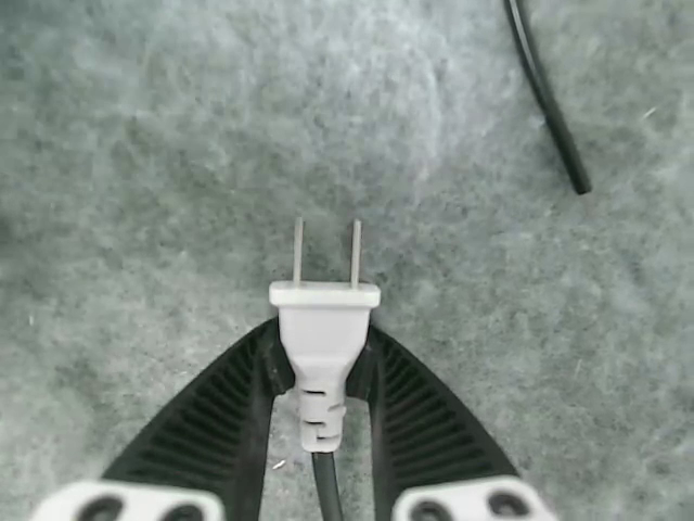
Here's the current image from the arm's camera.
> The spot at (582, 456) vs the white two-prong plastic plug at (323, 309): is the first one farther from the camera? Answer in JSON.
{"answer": true}
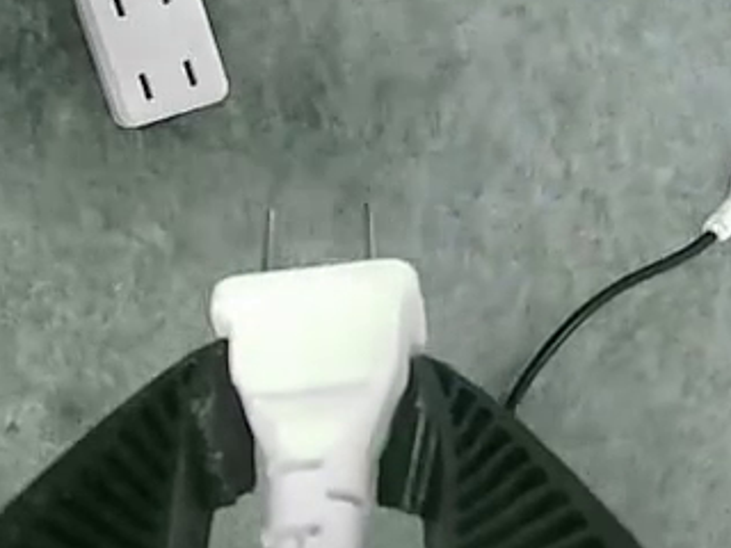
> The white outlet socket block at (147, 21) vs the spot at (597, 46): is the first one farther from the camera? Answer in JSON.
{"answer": false}
